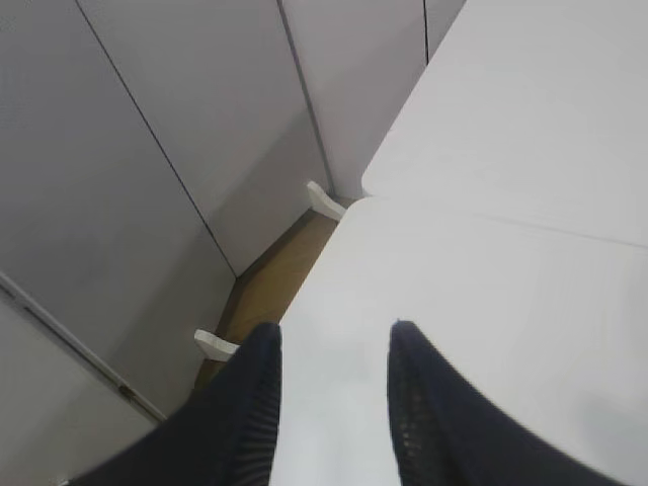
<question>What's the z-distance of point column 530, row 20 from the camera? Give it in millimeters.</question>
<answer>Approximately 683 mm.</answer>
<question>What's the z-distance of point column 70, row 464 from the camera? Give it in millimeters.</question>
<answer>Approximately 845 mm.</answer>
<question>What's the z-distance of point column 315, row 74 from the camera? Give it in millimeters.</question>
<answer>Approximately 1198 mm.</answer>
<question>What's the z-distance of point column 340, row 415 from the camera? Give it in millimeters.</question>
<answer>Approximately 362 mm.</answer>
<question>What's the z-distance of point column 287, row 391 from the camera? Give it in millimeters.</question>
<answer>Approximately 383 mm.</answer>
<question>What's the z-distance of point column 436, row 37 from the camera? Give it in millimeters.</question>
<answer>Approximately 1006 mm.</answer>
